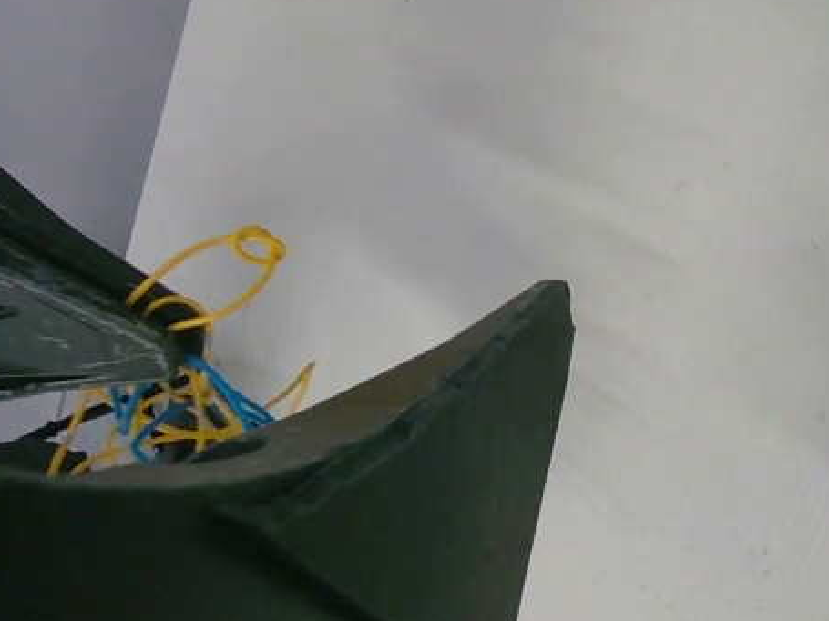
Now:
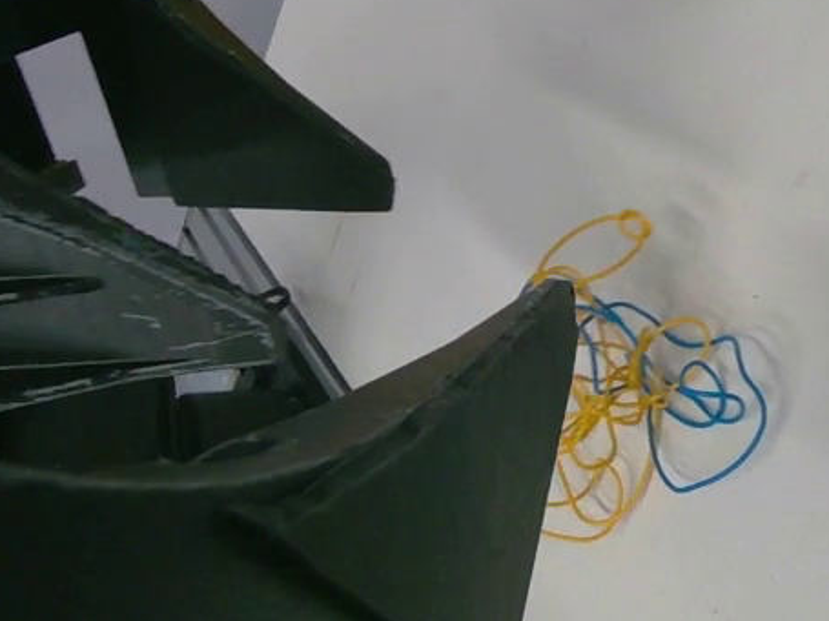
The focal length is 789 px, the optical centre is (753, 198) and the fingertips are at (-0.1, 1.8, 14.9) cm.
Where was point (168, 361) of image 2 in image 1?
[76, 376]
